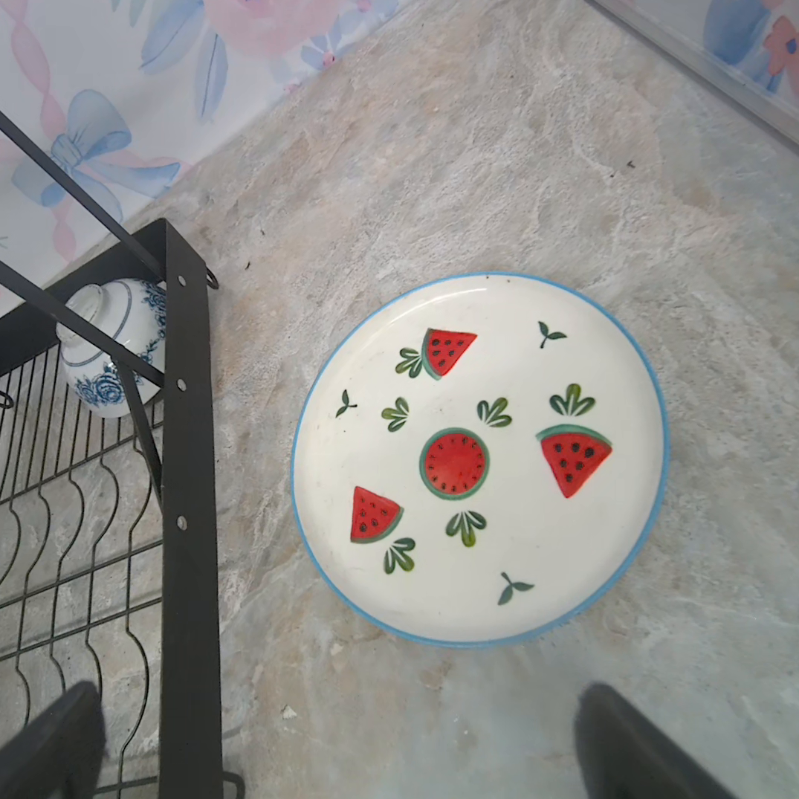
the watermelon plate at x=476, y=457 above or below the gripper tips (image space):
Above
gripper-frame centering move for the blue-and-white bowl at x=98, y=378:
Left: 18 centimeters, down: 5 centimeters
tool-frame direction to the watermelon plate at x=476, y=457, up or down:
Down
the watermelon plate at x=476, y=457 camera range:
28 centimeters
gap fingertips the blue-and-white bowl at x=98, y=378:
35 centimeters
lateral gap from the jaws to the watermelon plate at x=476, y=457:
Right: 8 centimeters
